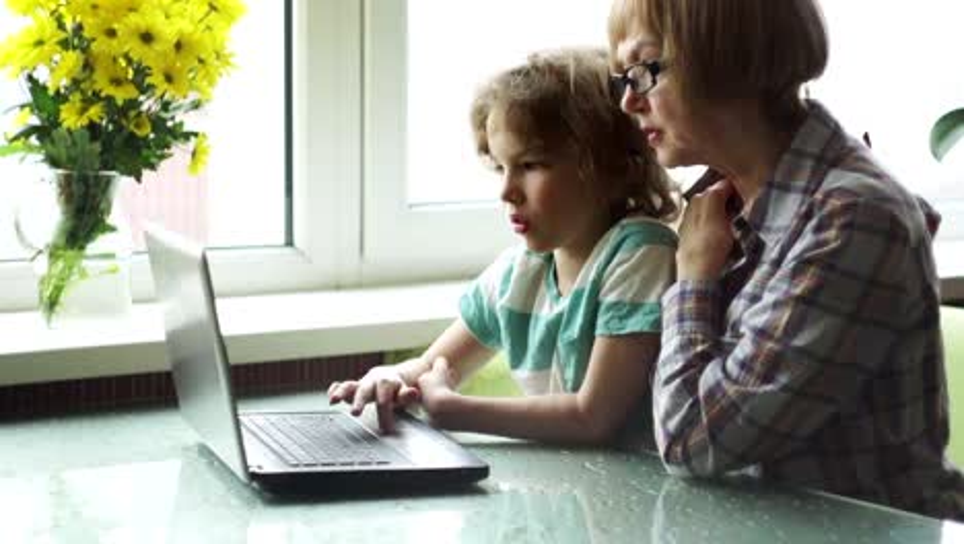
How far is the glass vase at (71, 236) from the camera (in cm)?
309.8
